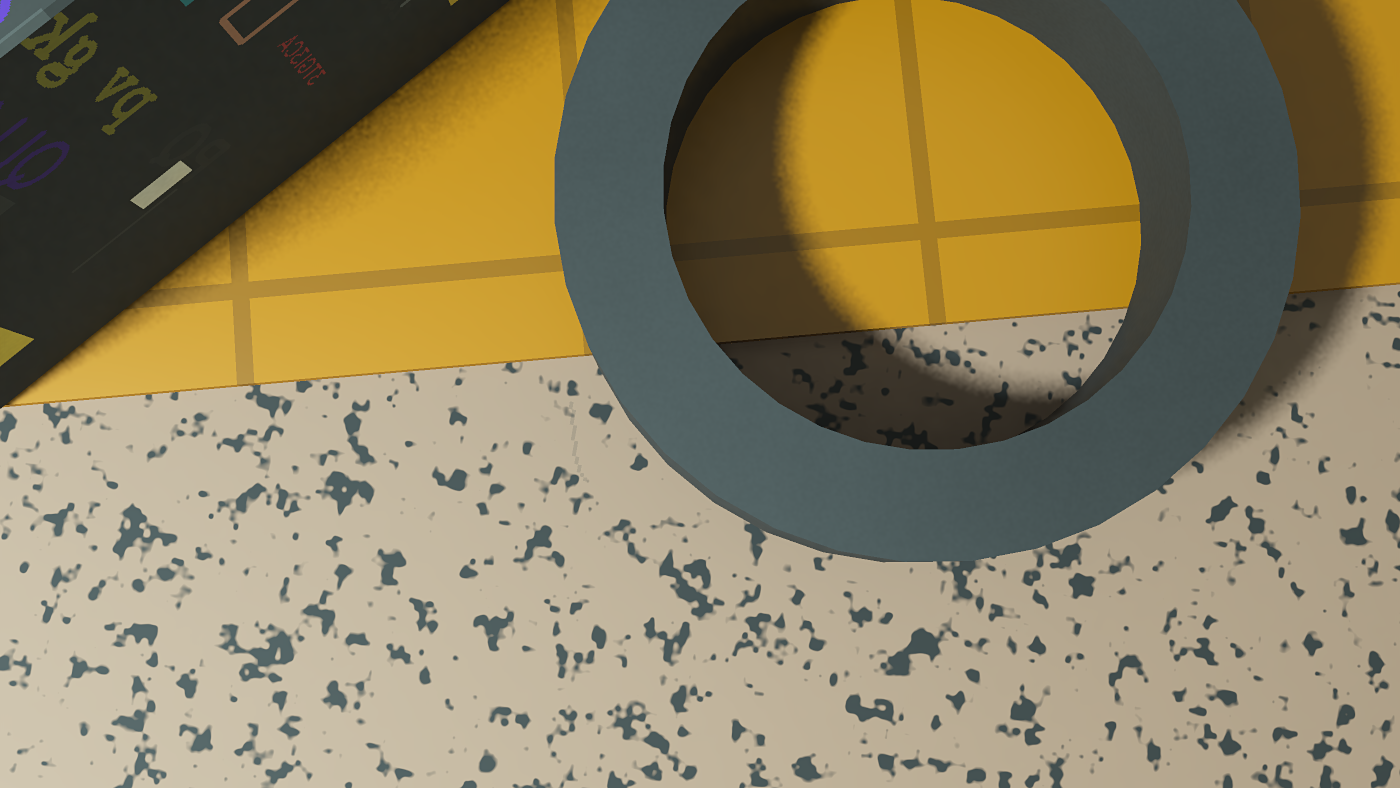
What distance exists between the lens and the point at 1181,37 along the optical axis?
21.6 centimetres

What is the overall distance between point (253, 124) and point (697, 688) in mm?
107

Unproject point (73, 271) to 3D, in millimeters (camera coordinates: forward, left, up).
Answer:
(211, 89, 17)

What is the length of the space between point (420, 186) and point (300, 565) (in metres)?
0.063

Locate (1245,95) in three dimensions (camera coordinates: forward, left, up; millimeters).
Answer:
(215, -79, 43)

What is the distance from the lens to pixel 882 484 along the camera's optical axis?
0.682 ft

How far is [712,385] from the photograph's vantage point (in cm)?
20.9

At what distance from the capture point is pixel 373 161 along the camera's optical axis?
0.779ft

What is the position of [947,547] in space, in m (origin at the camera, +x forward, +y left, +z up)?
(0.207, -0.035, -0.021)

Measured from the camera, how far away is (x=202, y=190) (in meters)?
0.218

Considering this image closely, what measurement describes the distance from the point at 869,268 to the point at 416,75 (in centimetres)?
7.9

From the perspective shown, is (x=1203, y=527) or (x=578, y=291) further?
(x=1203, y=527)

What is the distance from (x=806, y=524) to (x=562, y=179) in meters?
0.060

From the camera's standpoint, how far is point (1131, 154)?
236 mm

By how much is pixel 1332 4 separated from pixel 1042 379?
7.8 centimetres

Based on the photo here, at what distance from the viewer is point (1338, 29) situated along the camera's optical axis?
9.48 inches

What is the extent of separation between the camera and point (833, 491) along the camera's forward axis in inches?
8.18

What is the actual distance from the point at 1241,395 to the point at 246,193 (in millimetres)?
152

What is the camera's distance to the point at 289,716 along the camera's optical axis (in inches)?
9.04

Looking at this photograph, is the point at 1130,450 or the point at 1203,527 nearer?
the point at 1130,450
